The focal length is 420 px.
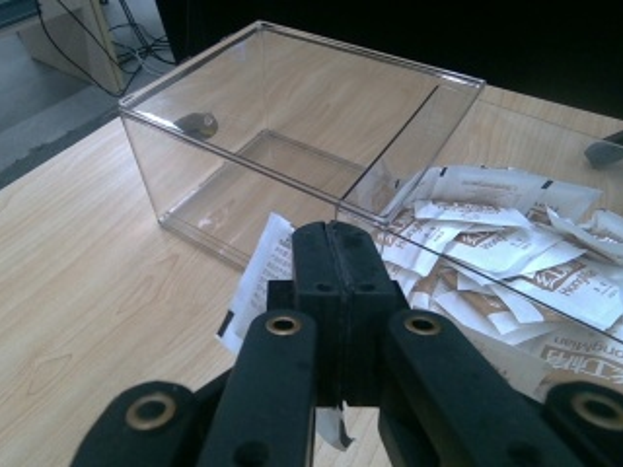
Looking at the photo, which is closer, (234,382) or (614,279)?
(234,382)

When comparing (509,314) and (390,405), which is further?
(509,314)

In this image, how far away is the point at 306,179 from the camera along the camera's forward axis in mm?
382

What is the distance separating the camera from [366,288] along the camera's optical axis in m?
0.08

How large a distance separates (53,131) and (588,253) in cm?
162.4

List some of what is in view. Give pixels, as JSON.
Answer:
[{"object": "sachet", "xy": [259, 279]}]

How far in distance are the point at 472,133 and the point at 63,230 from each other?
325mm

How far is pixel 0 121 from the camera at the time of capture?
145.4 centimetres

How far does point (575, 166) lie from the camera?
0.28 meters

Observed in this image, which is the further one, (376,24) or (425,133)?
(376,24)

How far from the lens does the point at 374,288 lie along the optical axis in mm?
82

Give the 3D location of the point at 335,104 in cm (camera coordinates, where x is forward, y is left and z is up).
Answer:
(36.2, -2.0, 11.0)

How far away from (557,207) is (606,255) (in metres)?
0.05

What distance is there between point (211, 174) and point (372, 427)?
0.17 m

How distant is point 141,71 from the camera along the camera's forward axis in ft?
5.33

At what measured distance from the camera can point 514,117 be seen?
0.920 ft

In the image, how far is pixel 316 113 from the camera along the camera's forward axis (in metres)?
0.38

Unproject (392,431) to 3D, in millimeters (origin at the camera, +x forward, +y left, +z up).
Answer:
(74, -14, -34)
